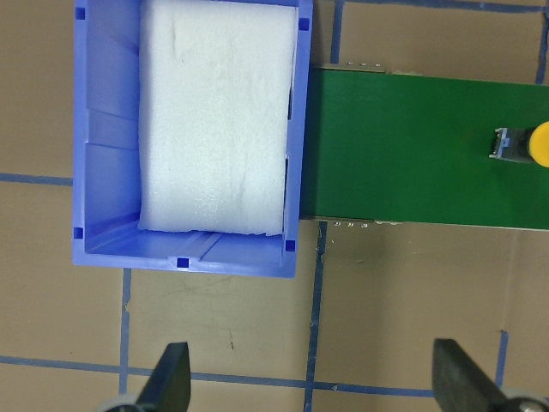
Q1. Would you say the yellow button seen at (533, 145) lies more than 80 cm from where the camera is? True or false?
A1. false

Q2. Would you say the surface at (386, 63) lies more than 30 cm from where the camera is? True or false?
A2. true

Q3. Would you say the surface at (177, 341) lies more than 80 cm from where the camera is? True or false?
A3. false

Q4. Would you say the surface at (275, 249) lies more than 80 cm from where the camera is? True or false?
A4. false

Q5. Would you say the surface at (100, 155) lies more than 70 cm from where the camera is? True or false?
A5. false

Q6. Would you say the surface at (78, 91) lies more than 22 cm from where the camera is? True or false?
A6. true

